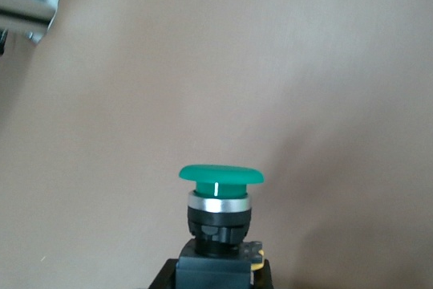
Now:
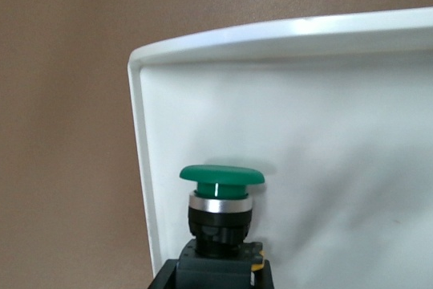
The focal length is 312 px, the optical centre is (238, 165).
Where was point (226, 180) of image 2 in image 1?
moved
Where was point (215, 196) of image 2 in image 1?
moved
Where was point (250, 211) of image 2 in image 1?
on the gripper
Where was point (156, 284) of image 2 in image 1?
on the gripper
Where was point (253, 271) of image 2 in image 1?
on the gripper
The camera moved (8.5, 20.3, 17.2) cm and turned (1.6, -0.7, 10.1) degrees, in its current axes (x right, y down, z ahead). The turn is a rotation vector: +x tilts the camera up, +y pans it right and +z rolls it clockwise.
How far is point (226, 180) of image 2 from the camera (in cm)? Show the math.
In image 1: it moved, so can't triangulate
Estimated depth ≈ 14.8 cm
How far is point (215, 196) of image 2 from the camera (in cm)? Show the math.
In image 1: it moved, so can't triangulate
Estimated depth ≈ 14.9 cm
